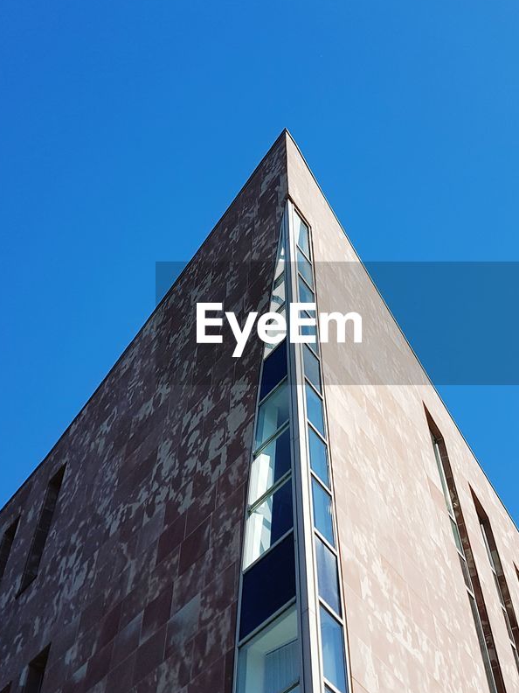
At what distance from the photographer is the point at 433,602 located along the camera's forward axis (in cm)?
1512

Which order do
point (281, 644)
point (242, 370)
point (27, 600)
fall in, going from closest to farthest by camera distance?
point (281, 644) < point (242, 370) < point (27, 600)

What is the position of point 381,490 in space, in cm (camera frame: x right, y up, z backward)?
(234, -275, -1527)

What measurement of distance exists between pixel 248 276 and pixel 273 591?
8.55 m

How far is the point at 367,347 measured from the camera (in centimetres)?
1891

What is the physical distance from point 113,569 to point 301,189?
9.75m

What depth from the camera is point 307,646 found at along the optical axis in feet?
33.2

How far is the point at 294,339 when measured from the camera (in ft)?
48.4

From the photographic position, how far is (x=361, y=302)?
20.3 m

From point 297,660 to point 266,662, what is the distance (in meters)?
0.82

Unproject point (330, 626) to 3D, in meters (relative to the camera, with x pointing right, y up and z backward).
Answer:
(0.97, -3.80, -10.89)

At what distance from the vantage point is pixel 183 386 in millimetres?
18245

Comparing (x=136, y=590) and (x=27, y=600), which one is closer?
(x=136, y=590)

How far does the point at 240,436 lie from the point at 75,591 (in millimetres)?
5961

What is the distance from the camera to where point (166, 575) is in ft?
46.3

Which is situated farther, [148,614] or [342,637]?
[148,614]

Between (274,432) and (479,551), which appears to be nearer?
(274,432)

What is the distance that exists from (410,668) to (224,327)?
824 centimetres

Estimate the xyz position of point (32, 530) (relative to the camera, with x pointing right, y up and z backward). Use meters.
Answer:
(-6.26, -5.09, -22.37)

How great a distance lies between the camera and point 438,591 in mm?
15681

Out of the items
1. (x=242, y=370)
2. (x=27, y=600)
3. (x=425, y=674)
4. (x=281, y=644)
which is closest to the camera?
(x=281, y=644)

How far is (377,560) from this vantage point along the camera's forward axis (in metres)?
13.5

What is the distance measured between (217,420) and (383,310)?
8426mm
